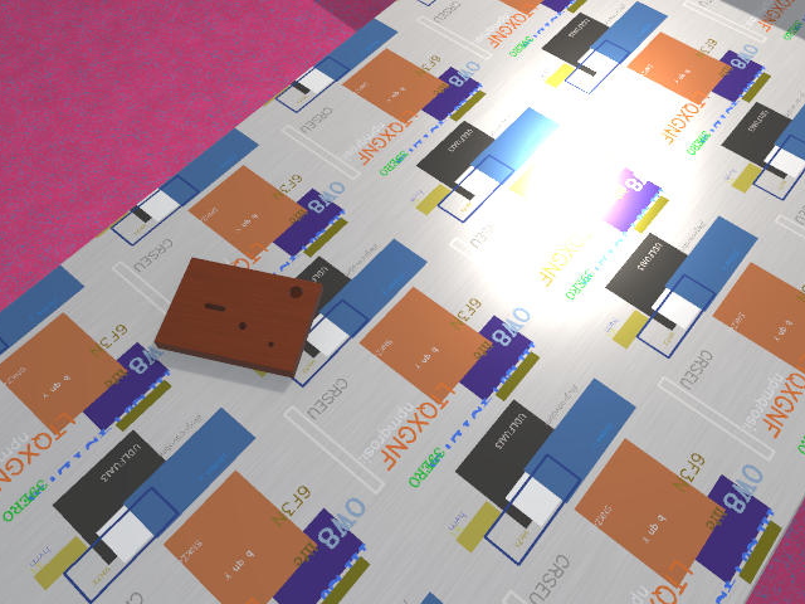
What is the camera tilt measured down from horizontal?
60 degrees
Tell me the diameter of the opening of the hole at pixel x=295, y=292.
0.013 m
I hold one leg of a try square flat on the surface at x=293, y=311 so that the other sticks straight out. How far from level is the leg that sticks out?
90 degrees
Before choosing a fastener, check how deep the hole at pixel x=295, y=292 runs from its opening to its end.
0.008 m
